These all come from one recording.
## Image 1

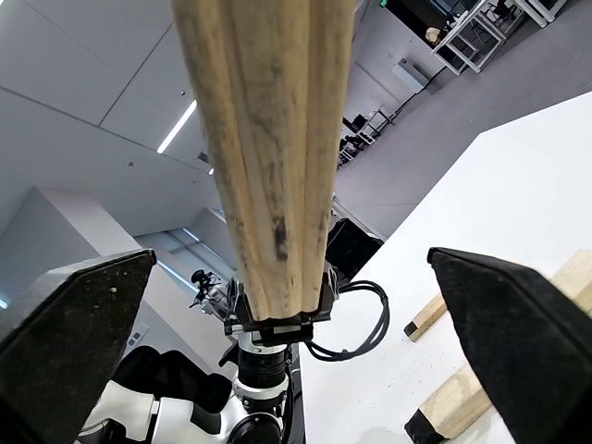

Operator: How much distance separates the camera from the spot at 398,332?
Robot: The spot at 398,332 sits about 44.4 cm away.
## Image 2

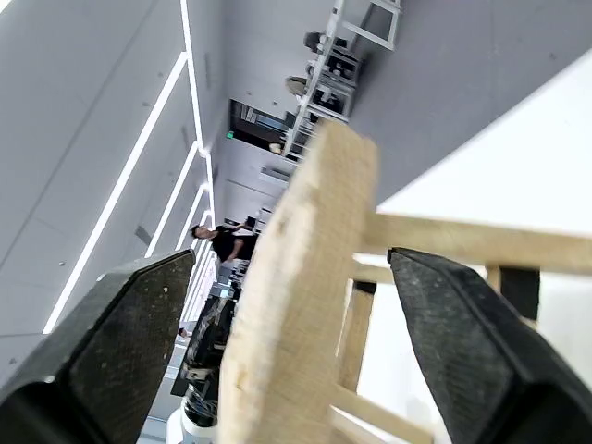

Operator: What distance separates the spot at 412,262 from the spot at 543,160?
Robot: 30.9 cm
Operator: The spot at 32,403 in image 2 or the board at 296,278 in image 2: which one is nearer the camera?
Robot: The spot at 32,403 in image 2, it seems.
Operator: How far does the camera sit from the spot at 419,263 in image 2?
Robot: It's about 8.0 cm away.
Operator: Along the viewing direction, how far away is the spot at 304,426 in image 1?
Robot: Somewhere near 49.9 cm.
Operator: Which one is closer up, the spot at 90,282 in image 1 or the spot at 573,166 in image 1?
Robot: The spot at 90,282 in image 1 is the nearer one.
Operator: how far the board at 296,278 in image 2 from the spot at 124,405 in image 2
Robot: Best guess: 5.3 cm.
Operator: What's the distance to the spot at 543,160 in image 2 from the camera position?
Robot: About 28.4 cm from the camera.
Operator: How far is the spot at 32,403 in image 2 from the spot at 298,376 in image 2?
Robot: Looks like 5.9 cm.
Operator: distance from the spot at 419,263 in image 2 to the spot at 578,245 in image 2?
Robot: Roughly 10.5 cm in a straight line.
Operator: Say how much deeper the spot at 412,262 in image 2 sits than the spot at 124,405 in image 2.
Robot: Around 2.0 cm deeper.
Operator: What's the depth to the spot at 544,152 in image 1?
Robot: Its depth is about 43.8 cm.
